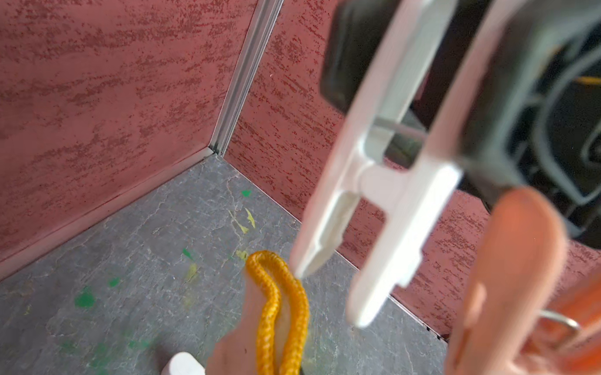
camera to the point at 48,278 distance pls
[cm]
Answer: 35.1
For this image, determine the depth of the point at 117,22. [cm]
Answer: 31.1
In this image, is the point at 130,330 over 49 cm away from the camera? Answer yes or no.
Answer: No.
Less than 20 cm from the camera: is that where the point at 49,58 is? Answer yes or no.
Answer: No.
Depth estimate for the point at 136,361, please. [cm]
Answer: 34.1
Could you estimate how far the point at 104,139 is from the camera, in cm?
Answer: 38.8
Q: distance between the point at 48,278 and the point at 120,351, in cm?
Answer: 13.1
